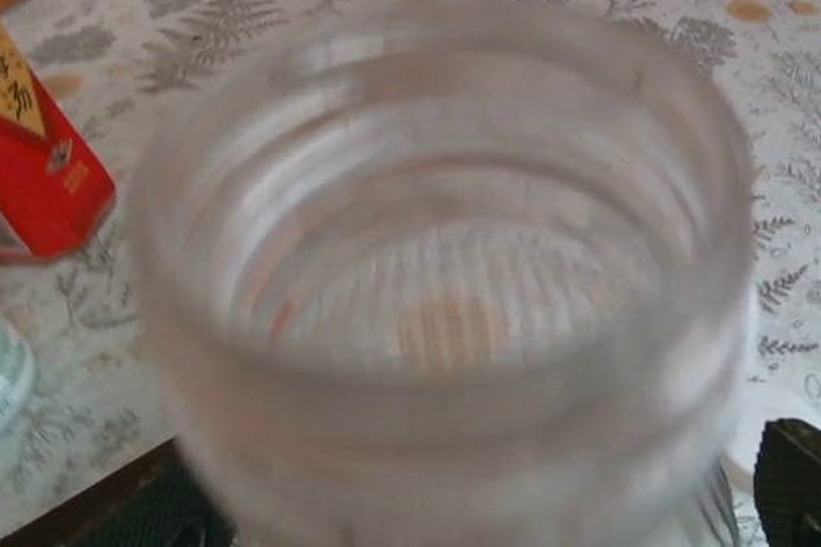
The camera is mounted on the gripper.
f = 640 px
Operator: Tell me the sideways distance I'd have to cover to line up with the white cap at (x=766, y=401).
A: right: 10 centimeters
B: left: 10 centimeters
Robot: A: right: 10 centimeters
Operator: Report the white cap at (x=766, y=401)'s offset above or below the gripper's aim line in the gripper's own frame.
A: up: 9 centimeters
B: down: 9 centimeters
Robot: B: down: 9 centimeters
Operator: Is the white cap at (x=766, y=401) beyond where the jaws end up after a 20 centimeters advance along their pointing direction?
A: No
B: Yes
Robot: A: No
